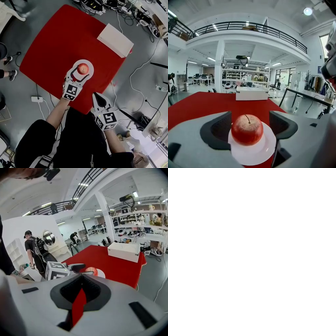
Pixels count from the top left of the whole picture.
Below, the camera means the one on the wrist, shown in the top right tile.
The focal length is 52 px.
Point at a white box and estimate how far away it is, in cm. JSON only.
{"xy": [251, 94], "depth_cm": 37.3}
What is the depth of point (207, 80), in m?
4.67
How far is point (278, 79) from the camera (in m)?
4.88
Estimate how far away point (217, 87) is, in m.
1.87
